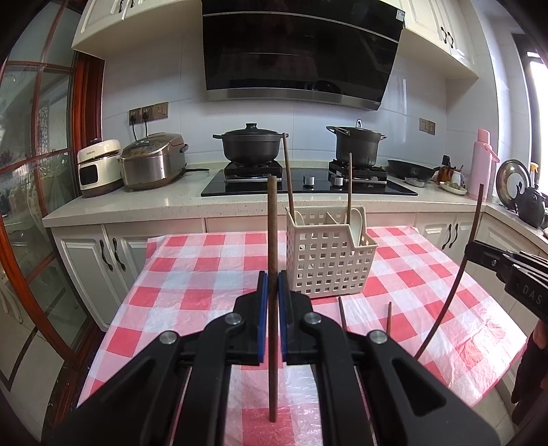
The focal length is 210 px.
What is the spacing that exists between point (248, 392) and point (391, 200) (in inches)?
26.05

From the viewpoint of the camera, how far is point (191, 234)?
0.60 meters

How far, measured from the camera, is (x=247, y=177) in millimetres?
766

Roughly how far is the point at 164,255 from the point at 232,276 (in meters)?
0.21

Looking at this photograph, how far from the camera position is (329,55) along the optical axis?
70.8 centimetres

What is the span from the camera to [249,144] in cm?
71.3

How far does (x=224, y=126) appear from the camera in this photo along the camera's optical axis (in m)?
1.01

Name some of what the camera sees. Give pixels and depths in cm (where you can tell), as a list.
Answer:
- chopstick (288,173)
- pale spoon (357,223): 37.3 cm
- white basket (329,254): 31.9 cm

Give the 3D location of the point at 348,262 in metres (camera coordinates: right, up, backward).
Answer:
(0.125, -0.062, -0.335)

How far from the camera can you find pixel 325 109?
1016 millimetres

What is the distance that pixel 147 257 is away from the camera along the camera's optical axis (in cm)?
53.1

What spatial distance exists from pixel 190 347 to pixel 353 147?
2.887 feet

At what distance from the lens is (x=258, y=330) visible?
74mm

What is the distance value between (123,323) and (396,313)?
48.8cm

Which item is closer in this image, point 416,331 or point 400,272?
point 416,331

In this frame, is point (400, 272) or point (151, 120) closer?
point (400, 272)

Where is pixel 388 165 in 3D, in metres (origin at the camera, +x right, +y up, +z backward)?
(0.739, 0.384, -1.177)

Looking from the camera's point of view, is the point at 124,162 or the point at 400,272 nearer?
the point at 400,272
